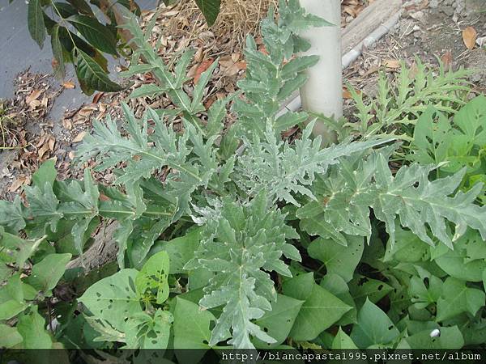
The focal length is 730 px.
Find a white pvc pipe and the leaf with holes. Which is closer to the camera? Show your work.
White pvc pipe: at (347, 58), depth ≈ 181.4 cm
Leaf with holes: at (113, 298), depth ≈ 120.4 cm
Comparison: 120.4 < 181.4
Closer to the camera: leaf with holes
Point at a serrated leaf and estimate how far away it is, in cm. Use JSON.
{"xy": [241, 268], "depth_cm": 113.5}
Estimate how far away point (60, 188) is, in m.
1.324
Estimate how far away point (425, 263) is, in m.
1.288
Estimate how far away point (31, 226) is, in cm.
131.5
